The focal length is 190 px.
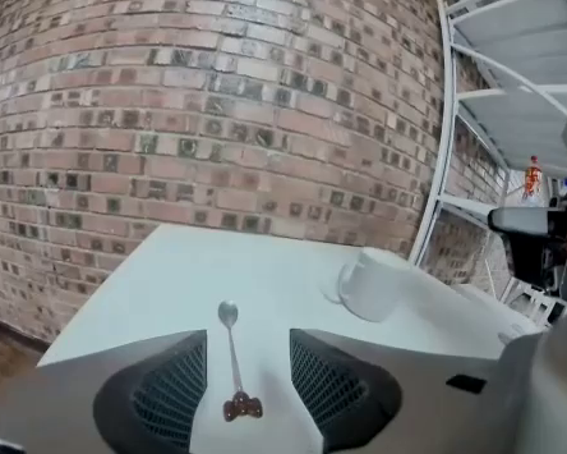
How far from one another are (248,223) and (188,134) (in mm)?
289

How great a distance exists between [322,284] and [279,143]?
37.4cm

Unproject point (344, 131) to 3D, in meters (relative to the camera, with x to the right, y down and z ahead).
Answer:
(0.188, -0.286, 0.547)

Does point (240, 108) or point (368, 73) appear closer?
point (240, 108)

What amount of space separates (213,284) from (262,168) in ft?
1.14

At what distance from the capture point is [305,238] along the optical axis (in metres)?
0.61

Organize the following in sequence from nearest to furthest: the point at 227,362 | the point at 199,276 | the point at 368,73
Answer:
1. the point at 227,362
2. the point at 199,276
3. the point at 368,73

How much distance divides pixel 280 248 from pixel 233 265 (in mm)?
171

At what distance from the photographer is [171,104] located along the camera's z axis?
39.0 cm

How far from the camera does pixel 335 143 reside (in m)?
0.55

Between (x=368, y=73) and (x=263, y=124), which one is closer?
(x=263, y=124)

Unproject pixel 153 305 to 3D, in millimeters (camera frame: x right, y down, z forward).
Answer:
(-156, 97, 193)

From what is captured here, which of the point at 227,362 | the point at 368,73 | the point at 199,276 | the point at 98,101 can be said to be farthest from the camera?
the point at 368,73

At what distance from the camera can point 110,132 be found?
0.35m

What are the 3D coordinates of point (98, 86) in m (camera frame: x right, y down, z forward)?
(-0.475, -0.390, 0.304)

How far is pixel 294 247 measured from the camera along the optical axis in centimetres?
52.3

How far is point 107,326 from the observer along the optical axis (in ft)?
0.45

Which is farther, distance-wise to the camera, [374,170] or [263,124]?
[374,170]

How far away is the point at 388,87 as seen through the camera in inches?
21.69

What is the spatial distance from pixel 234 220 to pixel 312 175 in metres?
0.26

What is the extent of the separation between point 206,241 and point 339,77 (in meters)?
0.60

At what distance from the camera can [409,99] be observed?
0.58 m

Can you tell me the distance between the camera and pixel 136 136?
0.38 meters
